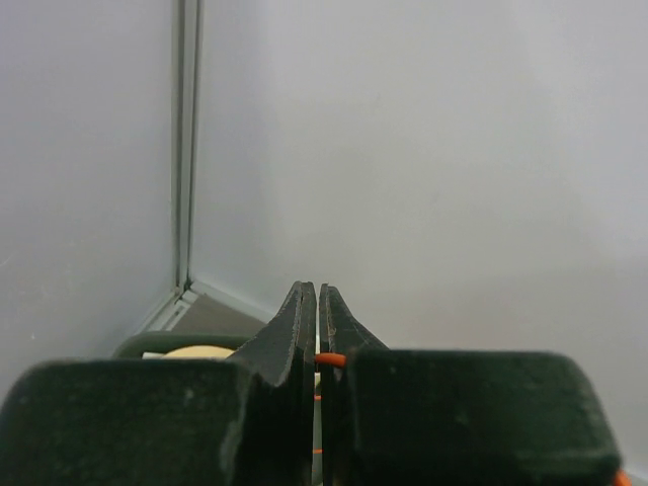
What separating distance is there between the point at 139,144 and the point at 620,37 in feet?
1.882

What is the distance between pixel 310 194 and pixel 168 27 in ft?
0.963

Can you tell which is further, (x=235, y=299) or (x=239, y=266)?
(x=235, y=299)

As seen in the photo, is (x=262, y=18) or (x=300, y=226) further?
(x=300, y=226)

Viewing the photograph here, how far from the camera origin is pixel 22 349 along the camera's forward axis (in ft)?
1.601

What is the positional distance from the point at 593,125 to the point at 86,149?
58.1 centimetres

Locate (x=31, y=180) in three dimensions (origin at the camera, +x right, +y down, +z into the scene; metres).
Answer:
(-0.299, -0.066, 0.401)

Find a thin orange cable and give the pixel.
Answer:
(330, 358)

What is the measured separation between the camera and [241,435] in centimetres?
3.3

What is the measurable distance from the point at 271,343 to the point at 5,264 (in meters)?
0.458

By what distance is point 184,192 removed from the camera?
26.94 inches

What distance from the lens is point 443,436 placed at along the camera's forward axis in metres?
0.030

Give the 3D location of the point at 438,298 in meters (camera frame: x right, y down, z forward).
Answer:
(0.192, 0.089, 0.668)

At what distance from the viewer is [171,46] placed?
51.4cm

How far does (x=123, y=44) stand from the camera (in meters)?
0.438

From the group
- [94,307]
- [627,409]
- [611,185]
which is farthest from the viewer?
[627,409]

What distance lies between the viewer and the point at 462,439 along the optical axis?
1.17 inches

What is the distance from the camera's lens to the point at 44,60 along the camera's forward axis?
1.181 feet
